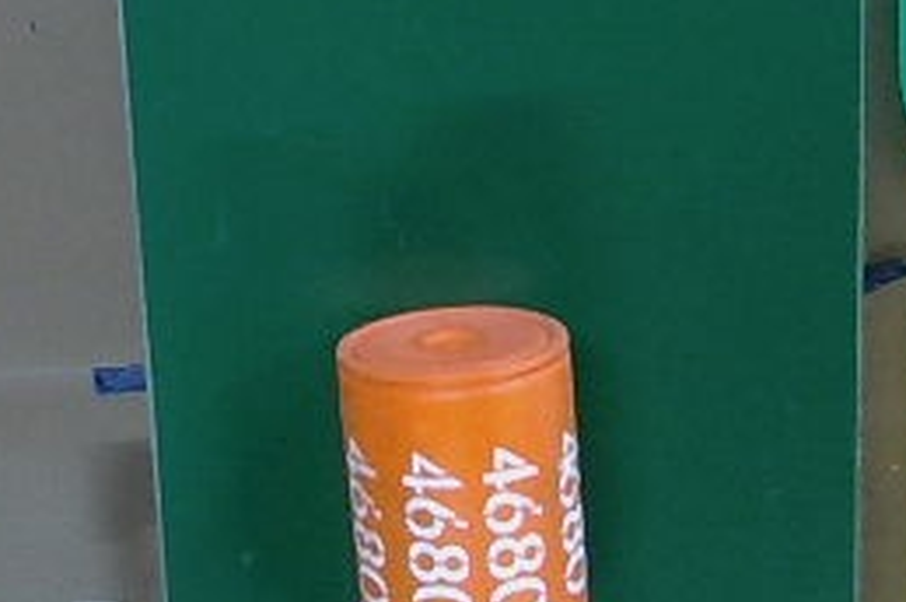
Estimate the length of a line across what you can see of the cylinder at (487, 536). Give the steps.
True size ≈ 4.6 cm
Edges: (353, 548), (583, 528)
Size in pixels = √((583 - 353)² + (548 - 528)²) = 231 px
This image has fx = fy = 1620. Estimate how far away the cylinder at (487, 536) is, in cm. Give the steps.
Distance = focal length × true size / size in pixels = 1620 × 4.6 / 231 = 32.3 cm
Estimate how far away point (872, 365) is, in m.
0.409
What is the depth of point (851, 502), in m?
0.341
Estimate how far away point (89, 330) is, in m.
0.408
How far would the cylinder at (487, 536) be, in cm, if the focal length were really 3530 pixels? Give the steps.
Distance = focal length × true size / size in pixels = 3530 × 4.6 / 231 = 70.3 cm
